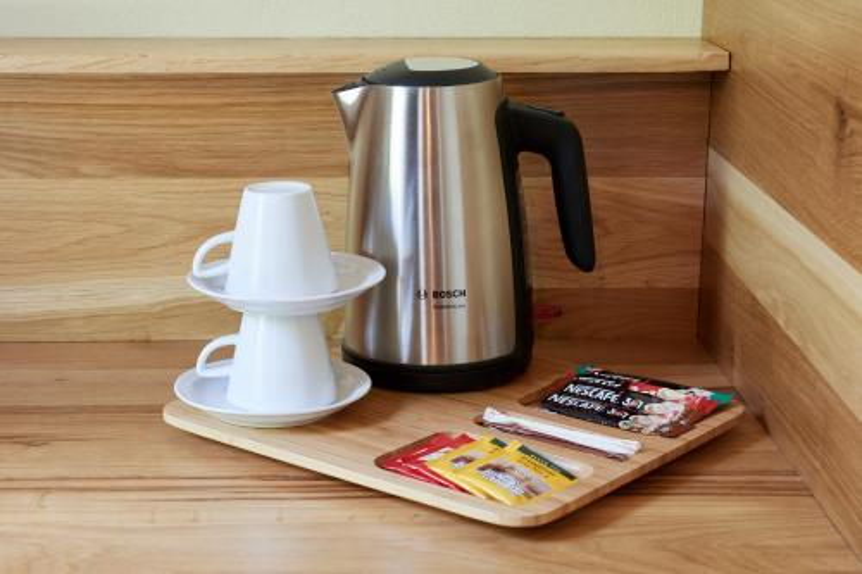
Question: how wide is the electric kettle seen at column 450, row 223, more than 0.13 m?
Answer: Yes

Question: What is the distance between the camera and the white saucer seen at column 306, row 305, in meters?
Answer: 1.54 m

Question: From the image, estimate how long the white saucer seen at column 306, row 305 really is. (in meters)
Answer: 0.14 m

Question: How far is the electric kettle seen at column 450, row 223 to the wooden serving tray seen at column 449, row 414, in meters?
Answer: 0.14 m

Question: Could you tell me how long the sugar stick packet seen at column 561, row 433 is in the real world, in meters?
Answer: 0.12 m

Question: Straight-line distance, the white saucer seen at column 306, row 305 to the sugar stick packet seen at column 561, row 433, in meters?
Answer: 0.21 m

